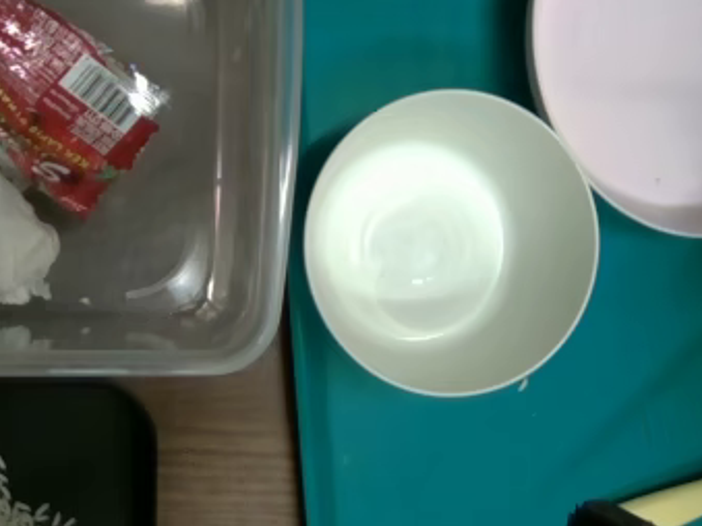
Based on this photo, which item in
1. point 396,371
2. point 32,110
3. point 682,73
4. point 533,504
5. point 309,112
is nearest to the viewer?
point 32,110

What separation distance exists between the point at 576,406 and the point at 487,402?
0.045 m

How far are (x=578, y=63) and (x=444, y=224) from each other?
4.09 inches

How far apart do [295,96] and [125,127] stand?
9.5 centimetres

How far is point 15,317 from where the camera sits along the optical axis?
0.847 feet

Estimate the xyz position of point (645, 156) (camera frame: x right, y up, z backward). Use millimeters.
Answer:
(139, 51, -350)

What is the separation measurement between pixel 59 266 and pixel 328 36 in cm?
15.7

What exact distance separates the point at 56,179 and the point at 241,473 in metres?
0.150

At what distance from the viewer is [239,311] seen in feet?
0.945

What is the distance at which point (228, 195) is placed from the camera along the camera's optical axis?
29.1 cm

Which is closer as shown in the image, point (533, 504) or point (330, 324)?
point (330, 324)

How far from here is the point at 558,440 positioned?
33.5 centimetres

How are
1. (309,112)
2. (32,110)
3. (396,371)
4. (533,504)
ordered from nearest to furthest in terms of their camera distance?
(32,110), (396,371), (309,112), (533,504)

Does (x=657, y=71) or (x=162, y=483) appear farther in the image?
(x=657, y=71)

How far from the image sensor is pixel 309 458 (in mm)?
299

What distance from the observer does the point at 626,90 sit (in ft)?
1.143

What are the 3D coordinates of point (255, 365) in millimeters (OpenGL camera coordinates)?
(-43, -46, -297)

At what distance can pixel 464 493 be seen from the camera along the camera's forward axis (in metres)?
0.321

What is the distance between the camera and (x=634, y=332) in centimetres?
34.8

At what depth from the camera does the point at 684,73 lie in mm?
357

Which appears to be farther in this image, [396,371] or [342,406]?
[342,406]

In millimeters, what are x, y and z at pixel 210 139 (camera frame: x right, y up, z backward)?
(-62, 54, -291)

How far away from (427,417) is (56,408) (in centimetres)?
16.7
